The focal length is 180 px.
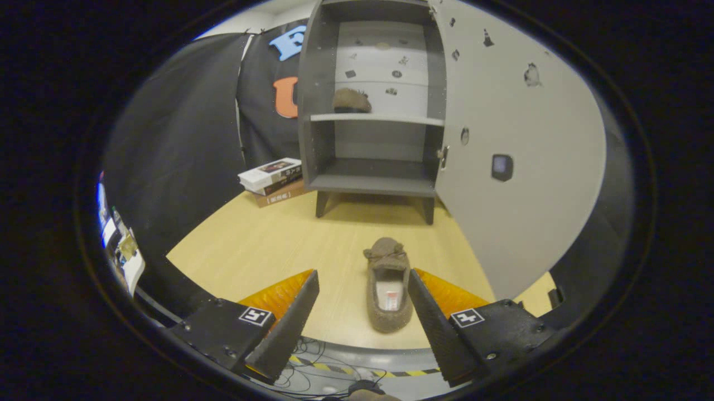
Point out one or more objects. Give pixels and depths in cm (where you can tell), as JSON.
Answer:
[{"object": "yellow-black hazard strip", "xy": [357, 370]}, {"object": "shoe cabinet", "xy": [318, 111], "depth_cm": 18.9}, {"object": "wooden table", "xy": [251, 250], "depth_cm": 18.5}]

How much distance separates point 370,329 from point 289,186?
0.885 feet

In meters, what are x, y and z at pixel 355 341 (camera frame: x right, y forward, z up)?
(-0.005, 0.104, -0.118)

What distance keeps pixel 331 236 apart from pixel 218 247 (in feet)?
0.520

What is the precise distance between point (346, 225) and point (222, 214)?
221 mm

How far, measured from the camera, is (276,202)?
0.287 meters

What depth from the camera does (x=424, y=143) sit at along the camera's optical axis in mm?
270

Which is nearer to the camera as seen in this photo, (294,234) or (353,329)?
(353,329)

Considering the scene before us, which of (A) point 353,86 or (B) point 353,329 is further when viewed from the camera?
(A) point 353,86

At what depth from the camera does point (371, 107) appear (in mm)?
242

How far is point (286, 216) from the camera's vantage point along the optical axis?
0.252 meters

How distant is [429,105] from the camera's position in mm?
214

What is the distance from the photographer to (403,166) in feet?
0.903

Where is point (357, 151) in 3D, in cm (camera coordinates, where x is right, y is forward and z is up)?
(-0.7, 29.8, 11.1)

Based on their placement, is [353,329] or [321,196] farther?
[321,196]

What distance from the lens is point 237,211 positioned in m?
0.259

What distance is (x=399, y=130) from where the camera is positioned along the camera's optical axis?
0.878 feet

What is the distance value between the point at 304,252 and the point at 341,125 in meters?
0.231
